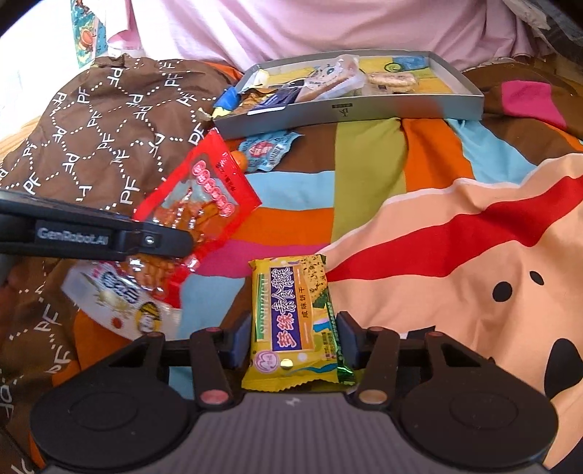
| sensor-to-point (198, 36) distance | 40.7 cm |
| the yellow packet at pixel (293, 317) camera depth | 13.5 cm |
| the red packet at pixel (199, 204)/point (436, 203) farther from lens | Point (436, 203) |
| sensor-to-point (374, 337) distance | 9.5 cm |
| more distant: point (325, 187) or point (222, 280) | Point (325, 187) |
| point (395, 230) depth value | 21.4 cm |
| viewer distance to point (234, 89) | 37.1 cm |
